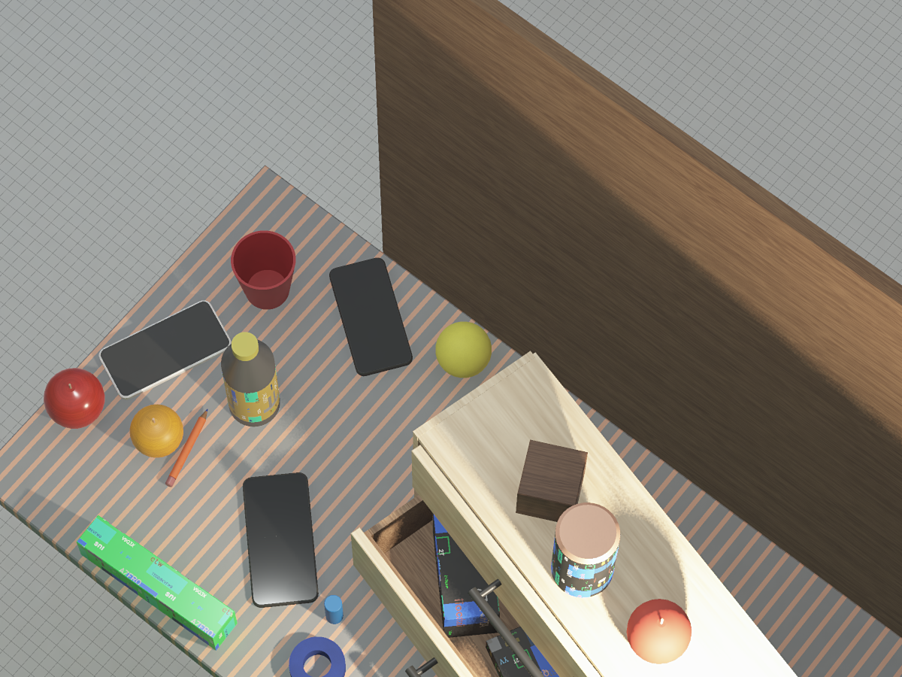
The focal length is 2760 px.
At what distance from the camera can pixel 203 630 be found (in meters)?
3.105

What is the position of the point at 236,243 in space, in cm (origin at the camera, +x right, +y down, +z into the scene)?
(-26.0, -11.5, 334.4)

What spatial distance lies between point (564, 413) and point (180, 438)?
49.8 centimetres

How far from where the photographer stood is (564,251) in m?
3.578

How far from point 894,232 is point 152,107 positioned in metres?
1.135

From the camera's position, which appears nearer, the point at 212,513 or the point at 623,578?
the point at 623,578

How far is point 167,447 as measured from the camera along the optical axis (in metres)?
3.199

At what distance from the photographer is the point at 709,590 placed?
290.0 cm

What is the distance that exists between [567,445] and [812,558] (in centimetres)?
96.5

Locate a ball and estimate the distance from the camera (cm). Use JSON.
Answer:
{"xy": [463, 349], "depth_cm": 322.2}

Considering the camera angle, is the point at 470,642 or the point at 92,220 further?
the point at 92,220

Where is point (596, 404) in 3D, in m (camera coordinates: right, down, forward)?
(0.208, 0.094, 3.940)

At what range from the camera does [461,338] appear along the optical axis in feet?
10.582

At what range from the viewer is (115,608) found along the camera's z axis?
12.727ft

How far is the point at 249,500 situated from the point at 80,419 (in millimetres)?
218

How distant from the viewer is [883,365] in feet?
10.466

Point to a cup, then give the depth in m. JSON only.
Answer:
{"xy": [264, 268], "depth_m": 3.322}

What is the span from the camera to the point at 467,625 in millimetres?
3103

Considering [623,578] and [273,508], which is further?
[273,508]
